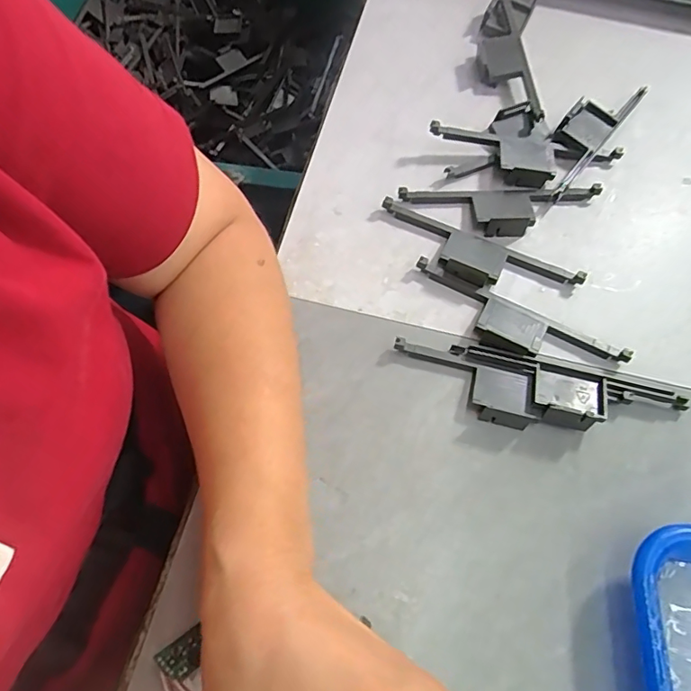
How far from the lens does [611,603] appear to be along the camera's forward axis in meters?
0.272

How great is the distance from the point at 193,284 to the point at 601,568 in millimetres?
256

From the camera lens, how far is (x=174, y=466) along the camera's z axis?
317mm

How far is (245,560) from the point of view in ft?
0.623

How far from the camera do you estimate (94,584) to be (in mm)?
270

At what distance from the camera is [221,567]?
19.0 centimetres

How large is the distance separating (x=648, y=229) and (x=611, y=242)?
0.029 m

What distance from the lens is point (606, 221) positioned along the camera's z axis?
1.214 ft

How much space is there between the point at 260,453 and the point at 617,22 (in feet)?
1.620

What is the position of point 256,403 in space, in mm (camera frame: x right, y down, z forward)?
(-39, 25, 231)

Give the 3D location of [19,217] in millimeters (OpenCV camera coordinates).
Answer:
(-108, -42, 173)

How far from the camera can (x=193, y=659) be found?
0.246 metres

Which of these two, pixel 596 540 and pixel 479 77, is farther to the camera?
pixel 479 77

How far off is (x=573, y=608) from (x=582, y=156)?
0.978 feet

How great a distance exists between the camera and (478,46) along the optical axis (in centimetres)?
43.2

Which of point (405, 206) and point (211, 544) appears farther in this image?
point (405, 206)

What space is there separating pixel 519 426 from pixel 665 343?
0.375 ft

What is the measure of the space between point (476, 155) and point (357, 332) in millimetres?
168

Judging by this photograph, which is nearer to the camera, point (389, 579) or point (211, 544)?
point (211, 544)

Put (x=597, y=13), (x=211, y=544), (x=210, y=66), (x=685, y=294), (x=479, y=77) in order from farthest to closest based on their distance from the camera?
1. (x=210, y=66)
2. (x=597, y=13)
3. (x=479, y=77)
4. (x=685, y=294)
5. (x=211, y=544)

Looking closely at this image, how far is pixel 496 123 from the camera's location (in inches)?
15.20

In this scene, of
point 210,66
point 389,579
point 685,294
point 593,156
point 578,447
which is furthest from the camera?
point 210,66

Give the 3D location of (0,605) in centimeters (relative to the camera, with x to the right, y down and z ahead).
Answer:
(-11.9, 8.9, 18.1)
